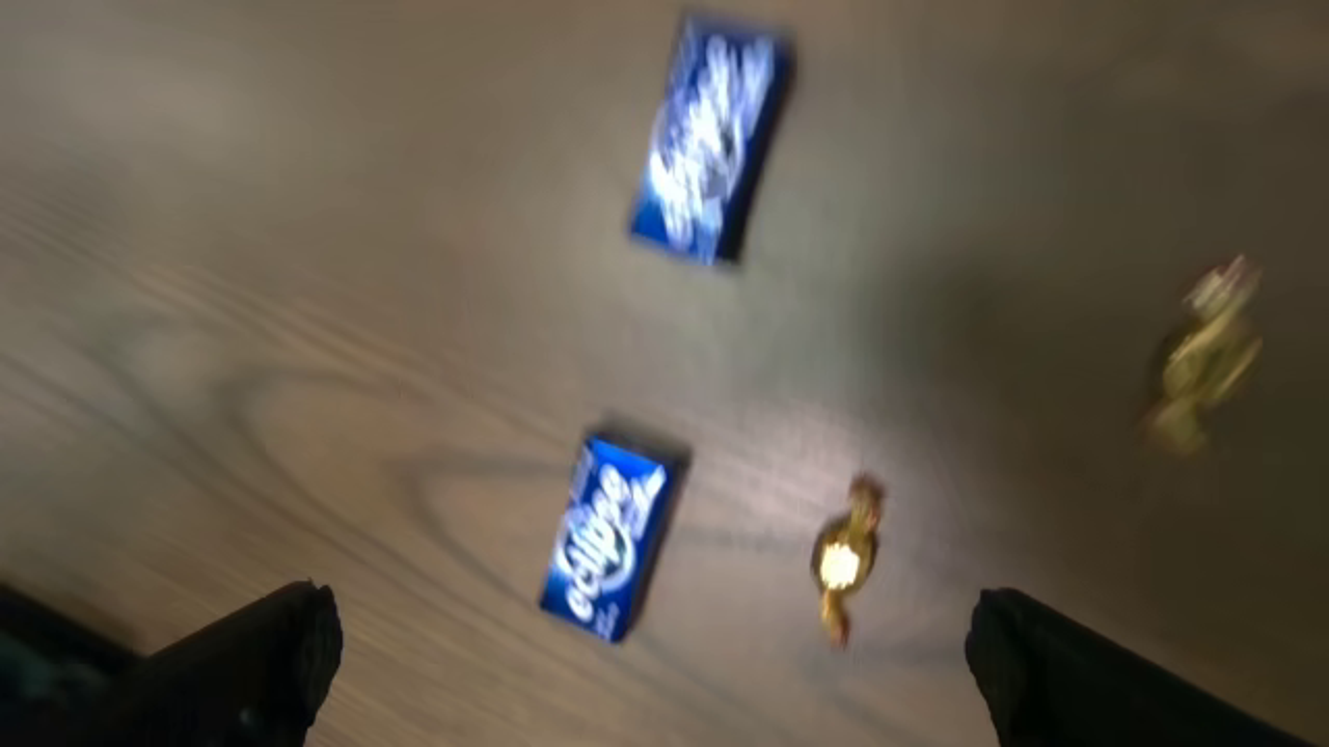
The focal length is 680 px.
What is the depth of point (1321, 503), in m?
0.208
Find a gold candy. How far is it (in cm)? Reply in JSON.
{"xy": [846, 540], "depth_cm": 24.7}
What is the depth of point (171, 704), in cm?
6.5
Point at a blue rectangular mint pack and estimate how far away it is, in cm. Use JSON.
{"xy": [731, 73], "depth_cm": 23.0}
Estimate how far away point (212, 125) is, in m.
0.336
